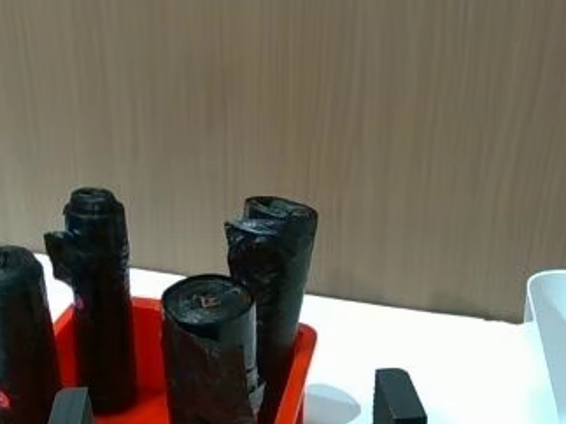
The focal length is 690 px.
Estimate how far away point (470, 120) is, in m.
0.550
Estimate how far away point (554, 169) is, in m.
0.544
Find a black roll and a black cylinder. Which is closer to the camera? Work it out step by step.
Black roll: pixel (7, 309), depth ≈ 34.9 cm
Black cylinder: pixel (90, 251), depth ≈ 44.1 cm
Comparison: 34.9 < 44.1
Closer to the camera: black roll
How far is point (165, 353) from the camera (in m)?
0.330
